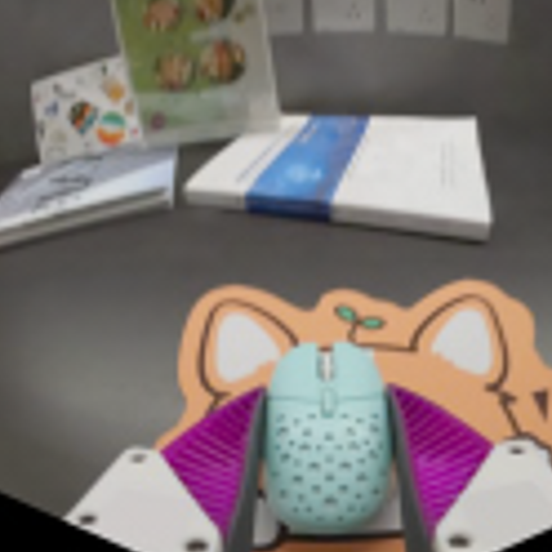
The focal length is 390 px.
Does the camera see point x=300, y=376 from a shorter distance than point x=518, y=202? Answer: yes
Do you think point x=478, y=198 or point x=202, y=367 is closer to the camera? Tell me briefly. Answer: point x=202, y=367
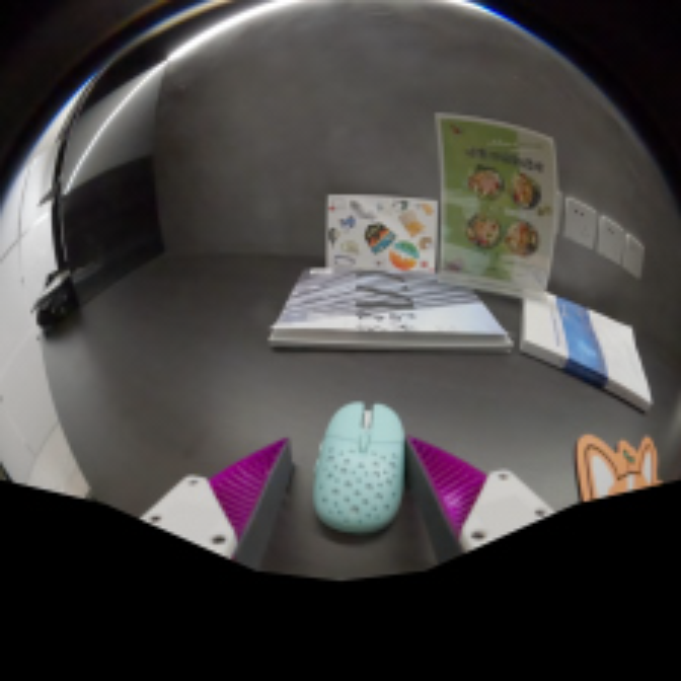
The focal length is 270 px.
Does the camera see point x=272, y=302 from a shorter distance than point x=165, y=478? Answer: no
Do you think point x=278, y=193 or point x=536, y=299 is closer to the camera? Tell me briefly. Answer: point x=536, y=299
